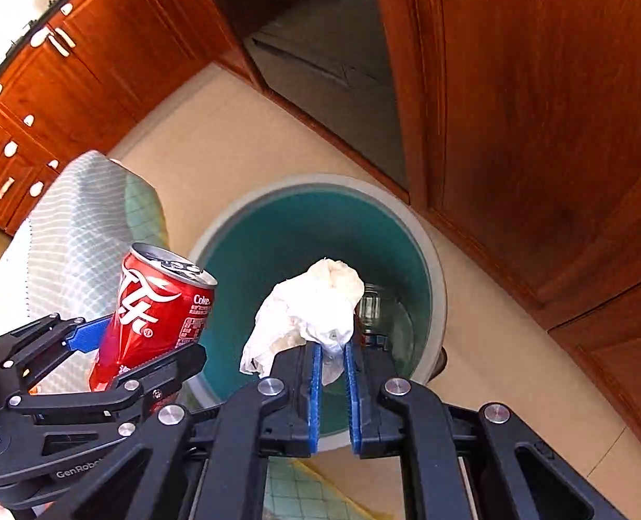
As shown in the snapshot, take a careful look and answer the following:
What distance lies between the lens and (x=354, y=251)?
36.1cm

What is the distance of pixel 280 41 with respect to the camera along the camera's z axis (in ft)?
1.697

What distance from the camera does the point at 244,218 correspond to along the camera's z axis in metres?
0.306

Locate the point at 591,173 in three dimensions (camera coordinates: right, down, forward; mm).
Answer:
(232, -72, 194)

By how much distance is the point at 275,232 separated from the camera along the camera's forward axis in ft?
1.104

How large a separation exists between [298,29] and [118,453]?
1.849ft

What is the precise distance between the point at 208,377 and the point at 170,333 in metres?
0.134

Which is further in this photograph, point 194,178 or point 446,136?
point 194,178

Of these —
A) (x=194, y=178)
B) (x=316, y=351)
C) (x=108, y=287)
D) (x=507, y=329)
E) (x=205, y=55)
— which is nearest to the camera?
(x=316, y=351)

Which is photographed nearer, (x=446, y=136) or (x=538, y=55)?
(x=538, y=55)

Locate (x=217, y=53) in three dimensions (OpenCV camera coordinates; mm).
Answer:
(-393, -763, 967)

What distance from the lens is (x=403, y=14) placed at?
9.25 inches

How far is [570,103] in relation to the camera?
0.167 metres

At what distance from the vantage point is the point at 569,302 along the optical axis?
351 mm

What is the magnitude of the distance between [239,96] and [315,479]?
1188mm

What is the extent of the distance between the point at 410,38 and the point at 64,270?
1.451 ft

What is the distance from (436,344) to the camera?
20.1 centimetres

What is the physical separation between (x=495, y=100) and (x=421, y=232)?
155 millimetres

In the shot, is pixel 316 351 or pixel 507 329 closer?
pixel 316 351

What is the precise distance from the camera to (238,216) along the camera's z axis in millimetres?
302

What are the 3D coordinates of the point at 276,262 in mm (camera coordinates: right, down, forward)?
(-52, 3, 375)

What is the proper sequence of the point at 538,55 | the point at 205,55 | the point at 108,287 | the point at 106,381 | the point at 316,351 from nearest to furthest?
the point at 316,351, the point at 106,381, the point at 538,55, the point at 108,287, the point at 205,55

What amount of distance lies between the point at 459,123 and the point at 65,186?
54.7 cm
